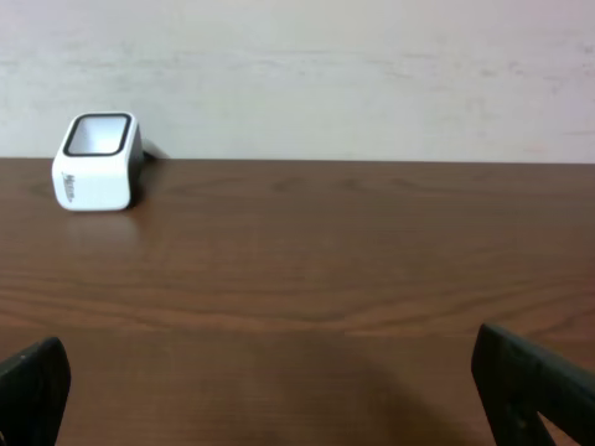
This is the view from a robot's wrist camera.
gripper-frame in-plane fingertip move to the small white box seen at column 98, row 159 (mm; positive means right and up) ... -188, -54
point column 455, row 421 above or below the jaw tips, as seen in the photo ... below
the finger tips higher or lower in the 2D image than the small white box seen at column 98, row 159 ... lower
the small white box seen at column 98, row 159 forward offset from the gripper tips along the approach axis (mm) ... 372
